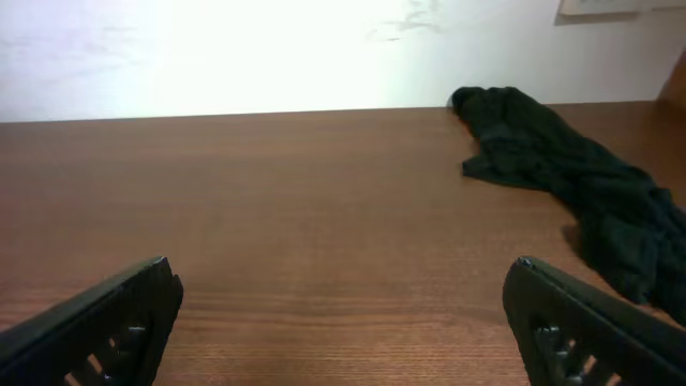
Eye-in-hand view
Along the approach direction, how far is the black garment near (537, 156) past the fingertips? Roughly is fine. 35 cm
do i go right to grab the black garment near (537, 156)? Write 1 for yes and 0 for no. 1
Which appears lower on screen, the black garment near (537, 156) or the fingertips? the fingertips
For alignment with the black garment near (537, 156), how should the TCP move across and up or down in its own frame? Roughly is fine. 25 cm to the right / 7 cm down
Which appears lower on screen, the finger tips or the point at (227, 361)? the point at (227, 361)
